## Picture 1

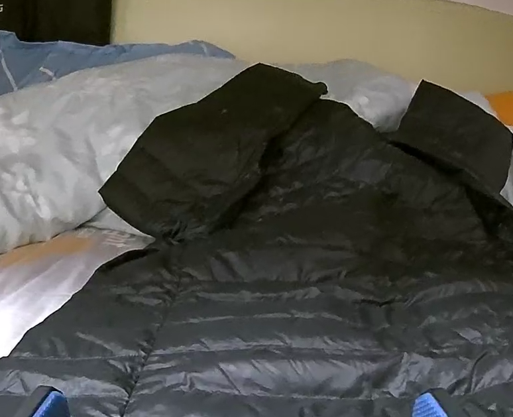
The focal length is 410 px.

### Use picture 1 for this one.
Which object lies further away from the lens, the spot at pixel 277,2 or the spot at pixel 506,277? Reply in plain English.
It's the spot at pixel 277,2.

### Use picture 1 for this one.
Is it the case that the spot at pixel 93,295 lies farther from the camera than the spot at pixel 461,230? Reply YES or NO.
NO

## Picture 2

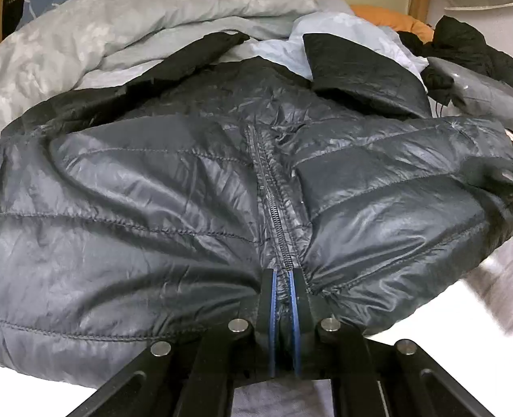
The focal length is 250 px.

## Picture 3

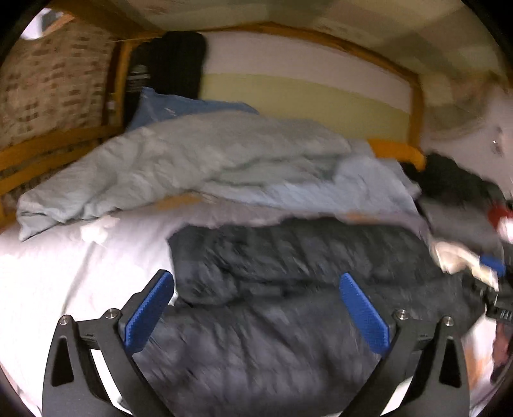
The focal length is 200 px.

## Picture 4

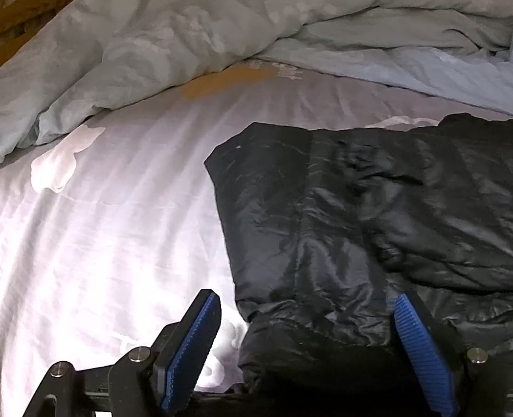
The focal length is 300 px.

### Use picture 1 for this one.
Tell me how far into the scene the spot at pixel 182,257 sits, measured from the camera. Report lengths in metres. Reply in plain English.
0.384 m or so.

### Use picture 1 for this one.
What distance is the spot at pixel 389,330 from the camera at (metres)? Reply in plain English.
Close to 0.261 m.

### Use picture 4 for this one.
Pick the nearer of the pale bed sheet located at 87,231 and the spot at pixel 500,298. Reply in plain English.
The spot at pixel 500,298 is closest.

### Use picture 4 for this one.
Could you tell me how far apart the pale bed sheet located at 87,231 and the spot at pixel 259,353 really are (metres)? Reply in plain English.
About 0.175 m, straight-line.

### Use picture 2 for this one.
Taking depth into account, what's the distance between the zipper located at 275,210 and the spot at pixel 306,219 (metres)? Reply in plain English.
Around 0.018 m.

